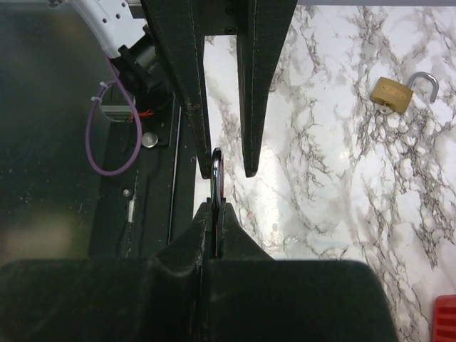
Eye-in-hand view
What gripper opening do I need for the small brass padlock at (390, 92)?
2.6 inches
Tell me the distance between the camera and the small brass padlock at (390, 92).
20.1 inches
